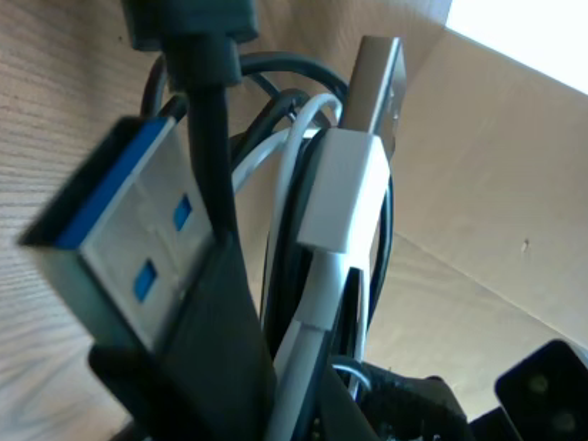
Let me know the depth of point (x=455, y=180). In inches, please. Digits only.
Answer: 37
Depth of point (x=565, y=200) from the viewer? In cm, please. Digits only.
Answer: 87
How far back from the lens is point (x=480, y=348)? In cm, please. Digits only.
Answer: 91
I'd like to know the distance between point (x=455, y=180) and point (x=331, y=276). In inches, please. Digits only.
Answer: 36
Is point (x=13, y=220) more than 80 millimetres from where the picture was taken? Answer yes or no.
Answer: Yes.
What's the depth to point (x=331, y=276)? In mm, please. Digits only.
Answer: 90
